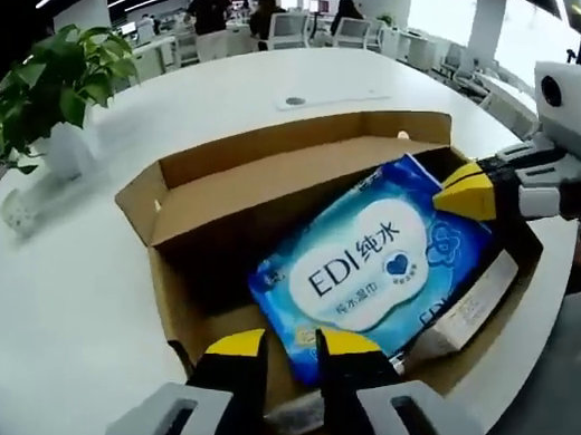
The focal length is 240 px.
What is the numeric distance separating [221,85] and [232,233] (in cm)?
54.0

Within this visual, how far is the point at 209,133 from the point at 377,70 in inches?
24.52

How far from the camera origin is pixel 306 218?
175 mm

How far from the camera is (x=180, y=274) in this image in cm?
15.2

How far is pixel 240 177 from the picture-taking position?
222mm

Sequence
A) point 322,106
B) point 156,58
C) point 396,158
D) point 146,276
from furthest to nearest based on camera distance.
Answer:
point 156,58 → point 322,106 → point 146,276 → point 396,158

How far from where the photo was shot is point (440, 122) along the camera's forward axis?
21.3 centimetres

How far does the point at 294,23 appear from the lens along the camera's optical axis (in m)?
1.91

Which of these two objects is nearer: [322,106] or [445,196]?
[445,196]

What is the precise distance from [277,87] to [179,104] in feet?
0.78

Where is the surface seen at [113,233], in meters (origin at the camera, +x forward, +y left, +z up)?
(0.243, 0.230, -0.018)

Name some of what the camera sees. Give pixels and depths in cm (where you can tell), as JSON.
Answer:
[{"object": "open cardboard shoe box", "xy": [168, 183], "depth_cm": 25.3}, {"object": "table", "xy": [64, 297]}, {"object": "long white carton", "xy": [476, 301], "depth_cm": 12.6}, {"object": "potted plant", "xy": [50, 83]}]

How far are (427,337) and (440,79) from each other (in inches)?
189.21

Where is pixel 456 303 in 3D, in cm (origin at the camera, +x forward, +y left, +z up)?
(12.8, -11.7, -6.0)

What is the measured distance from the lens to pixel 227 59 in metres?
0.73

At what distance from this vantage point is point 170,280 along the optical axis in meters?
0.13

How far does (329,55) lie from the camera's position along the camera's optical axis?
0.76 m

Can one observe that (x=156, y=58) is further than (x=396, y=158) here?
Yes
